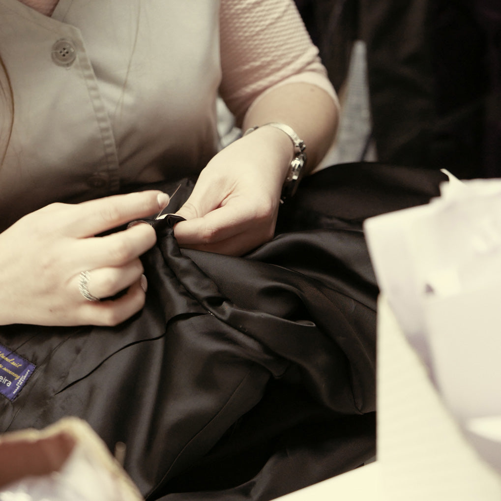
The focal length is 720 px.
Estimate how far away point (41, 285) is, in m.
0.433
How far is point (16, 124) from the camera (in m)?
0.476
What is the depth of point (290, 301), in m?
0.422
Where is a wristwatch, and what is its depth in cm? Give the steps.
Position in the image: (295, 161)
Endpoints: (281, 124), (294, 192)
Apparent size = √((294 - 281)² + (192 - 124)²) = 69 px
Real size ≈ 5.3 cm
Distance = focal length × real size / apparent size = 720 × 5.3 / 69 = 55.3 cm
